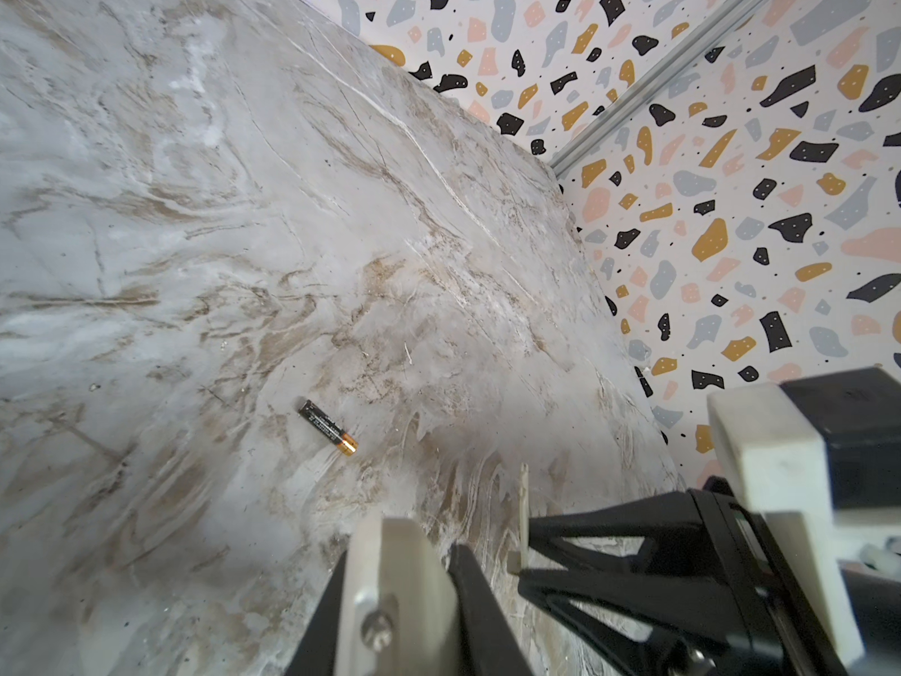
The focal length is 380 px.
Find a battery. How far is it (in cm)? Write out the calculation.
Position in the image: (339, 438)
Endpoints: (303, 405), (354, 452)
Apparent span = √((354 − 303)² + (452 − 405)²) = 69 px
True span ≈ 4.3 cm
Distance from the camera = focal length × true span ÷ apparent span = 380 × 4.3 ÷ 69 = 23.7 cm
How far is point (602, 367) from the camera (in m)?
0.545
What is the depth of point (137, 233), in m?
0.221
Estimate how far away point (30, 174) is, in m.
0.199
